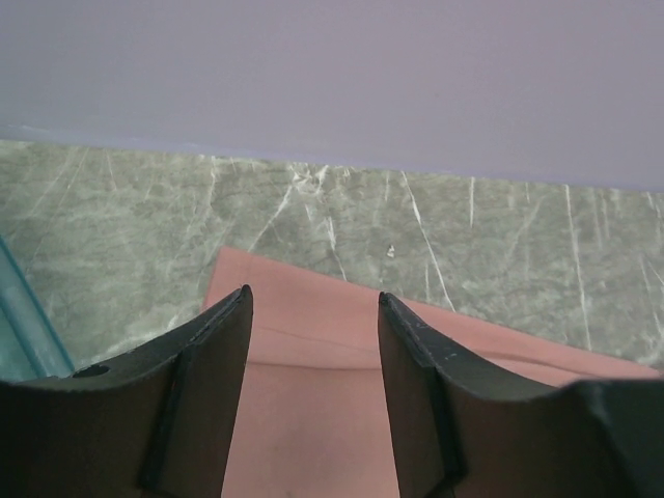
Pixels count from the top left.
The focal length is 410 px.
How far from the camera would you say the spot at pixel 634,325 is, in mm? 465 mm
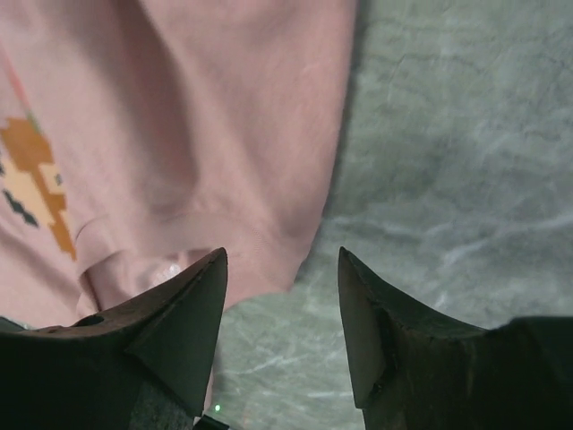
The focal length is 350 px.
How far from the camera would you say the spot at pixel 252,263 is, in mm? 196 mm
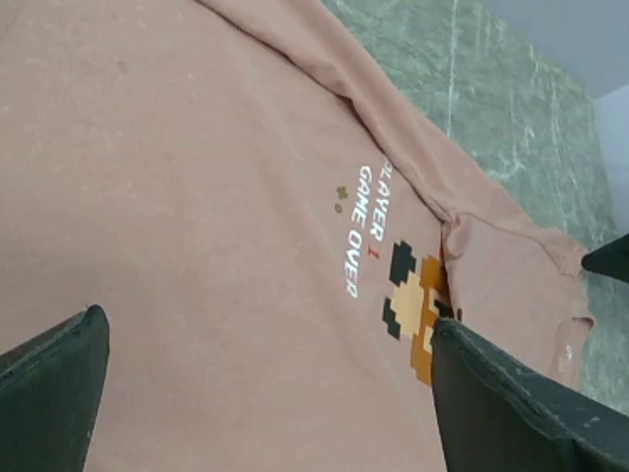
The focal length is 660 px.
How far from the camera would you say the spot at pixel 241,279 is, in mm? 397 mm
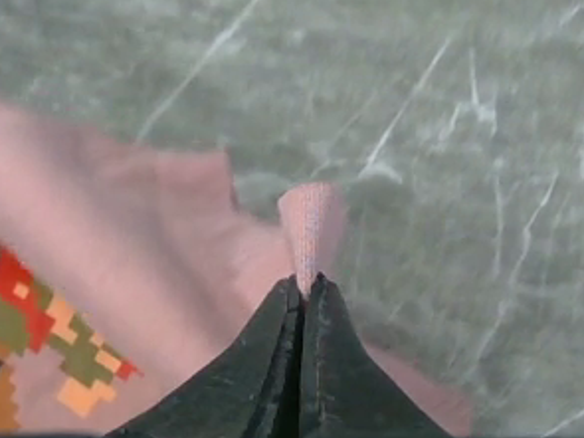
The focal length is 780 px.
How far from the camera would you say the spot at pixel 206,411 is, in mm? 86 mm
